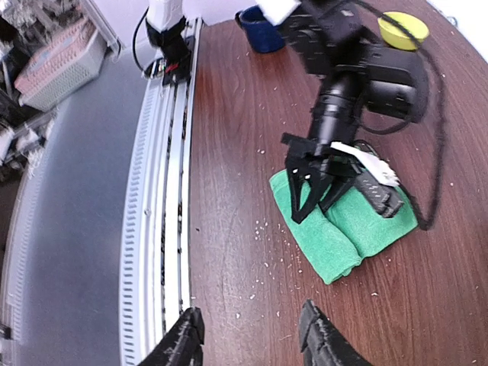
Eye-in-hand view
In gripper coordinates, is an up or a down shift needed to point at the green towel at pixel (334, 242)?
down
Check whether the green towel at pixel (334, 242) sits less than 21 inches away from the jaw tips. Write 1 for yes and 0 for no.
1
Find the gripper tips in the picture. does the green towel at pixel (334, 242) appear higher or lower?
higher
